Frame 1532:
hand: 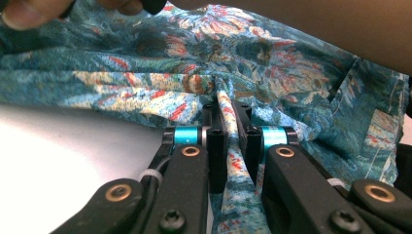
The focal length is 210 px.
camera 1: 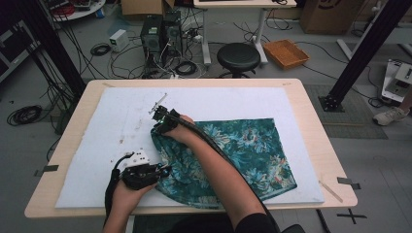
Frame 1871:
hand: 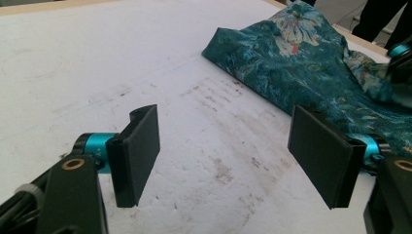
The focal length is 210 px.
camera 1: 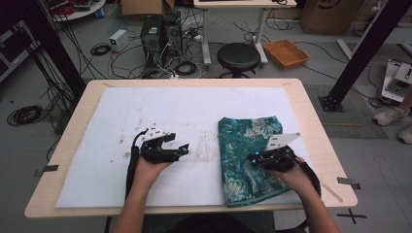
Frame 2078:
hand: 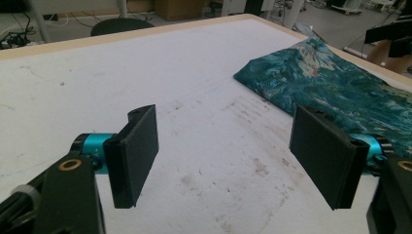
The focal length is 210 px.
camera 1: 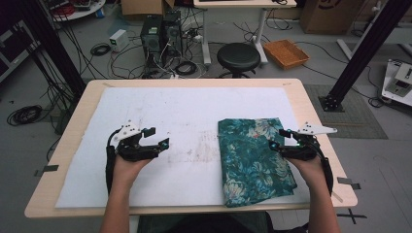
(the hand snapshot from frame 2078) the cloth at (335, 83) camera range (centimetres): 35.2
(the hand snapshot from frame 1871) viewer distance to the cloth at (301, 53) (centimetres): 30.9
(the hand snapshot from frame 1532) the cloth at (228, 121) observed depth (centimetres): 9.3
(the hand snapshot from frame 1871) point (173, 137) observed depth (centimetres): 17.6
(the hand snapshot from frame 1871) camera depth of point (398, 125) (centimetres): 19.4
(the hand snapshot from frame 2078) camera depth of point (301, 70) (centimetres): 36.1
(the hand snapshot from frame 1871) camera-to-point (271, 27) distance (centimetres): 30.9
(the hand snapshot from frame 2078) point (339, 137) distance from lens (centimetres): 7.5
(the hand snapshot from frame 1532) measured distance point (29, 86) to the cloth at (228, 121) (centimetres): 11.6
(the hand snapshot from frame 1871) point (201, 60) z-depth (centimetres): 26.6
